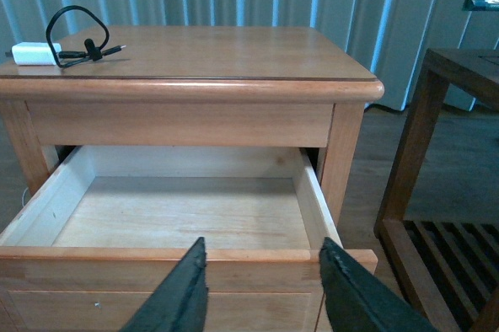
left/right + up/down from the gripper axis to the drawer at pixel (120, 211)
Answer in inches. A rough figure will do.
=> Go 7 in left and 9 in down.
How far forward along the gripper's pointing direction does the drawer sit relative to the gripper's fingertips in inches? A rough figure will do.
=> Roughly 12 in.
